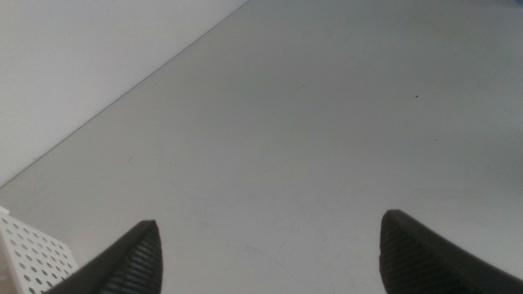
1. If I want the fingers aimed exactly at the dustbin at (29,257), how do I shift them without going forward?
left by 0.252 metres, down by 0.181 metres
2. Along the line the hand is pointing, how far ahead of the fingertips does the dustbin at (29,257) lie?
0.229 metres
